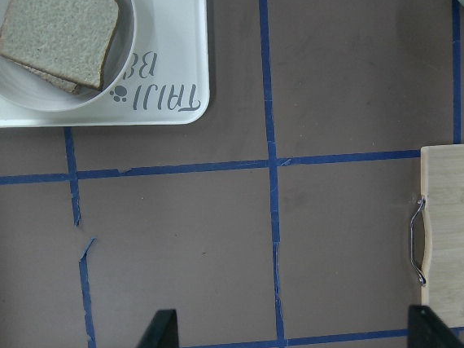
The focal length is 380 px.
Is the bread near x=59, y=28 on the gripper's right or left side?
left
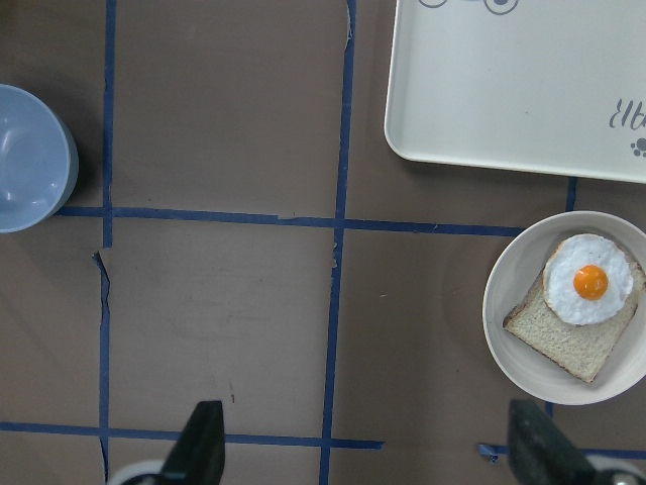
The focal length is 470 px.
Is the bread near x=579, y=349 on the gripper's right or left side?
right
